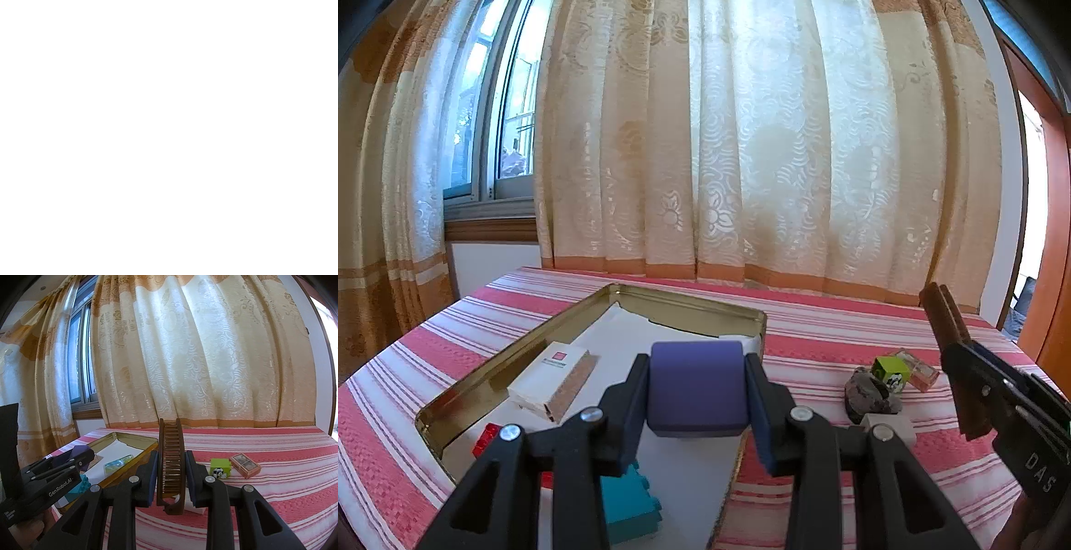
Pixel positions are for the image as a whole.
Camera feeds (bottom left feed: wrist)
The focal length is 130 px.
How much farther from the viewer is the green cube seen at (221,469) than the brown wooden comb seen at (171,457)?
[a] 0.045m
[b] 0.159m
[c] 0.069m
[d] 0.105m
d
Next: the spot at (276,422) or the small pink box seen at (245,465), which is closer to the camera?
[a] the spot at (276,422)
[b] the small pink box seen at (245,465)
b
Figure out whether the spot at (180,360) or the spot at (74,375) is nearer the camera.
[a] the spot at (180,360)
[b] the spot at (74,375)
a
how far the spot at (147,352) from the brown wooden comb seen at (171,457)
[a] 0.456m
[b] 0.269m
a
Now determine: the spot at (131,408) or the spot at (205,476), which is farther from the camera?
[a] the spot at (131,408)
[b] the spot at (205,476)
a
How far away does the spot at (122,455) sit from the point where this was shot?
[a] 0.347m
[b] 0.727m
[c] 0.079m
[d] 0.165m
a
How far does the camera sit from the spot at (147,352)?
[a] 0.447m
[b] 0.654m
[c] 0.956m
a
